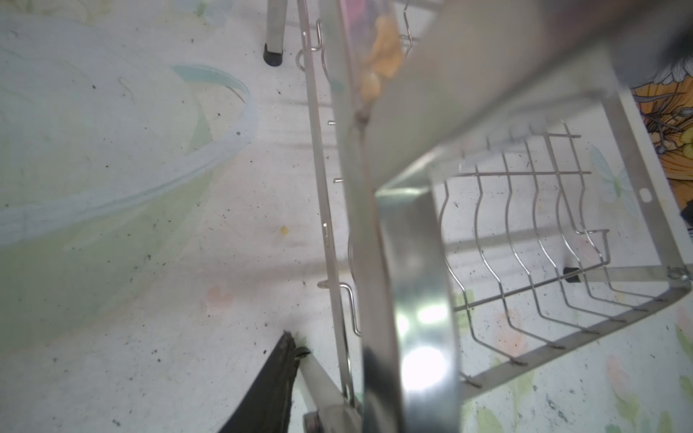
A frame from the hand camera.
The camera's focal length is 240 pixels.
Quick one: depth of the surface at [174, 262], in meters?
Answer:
Depth: 0.155 meters.
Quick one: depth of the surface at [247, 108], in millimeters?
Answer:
It's about 195 millimeters away.
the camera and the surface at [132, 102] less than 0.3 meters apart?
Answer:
Yep.
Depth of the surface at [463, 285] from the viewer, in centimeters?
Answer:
Looks like 22.4 centimeters.
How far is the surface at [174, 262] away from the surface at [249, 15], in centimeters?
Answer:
Around 20.3 centimeters, point to point.
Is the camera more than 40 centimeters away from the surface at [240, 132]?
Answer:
Nope.
